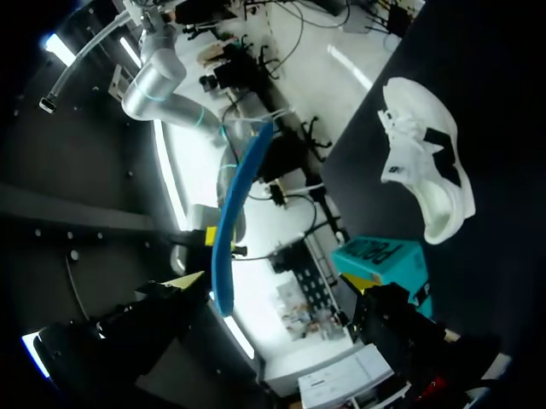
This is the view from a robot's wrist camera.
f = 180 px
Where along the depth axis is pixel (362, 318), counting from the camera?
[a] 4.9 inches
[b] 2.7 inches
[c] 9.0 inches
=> b
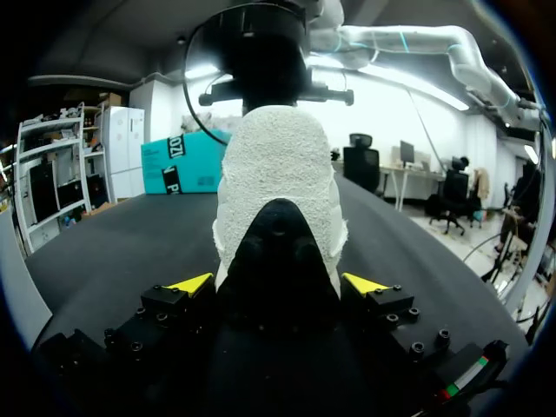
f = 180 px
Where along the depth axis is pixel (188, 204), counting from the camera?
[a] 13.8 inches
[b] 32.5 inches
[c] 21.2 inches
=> a
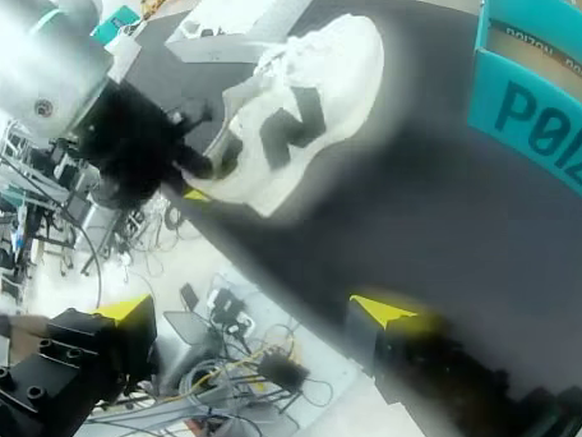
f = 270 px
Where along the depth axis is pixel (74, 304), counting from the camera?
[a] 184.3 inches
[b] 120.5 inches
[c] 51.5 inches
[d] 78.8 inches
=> d
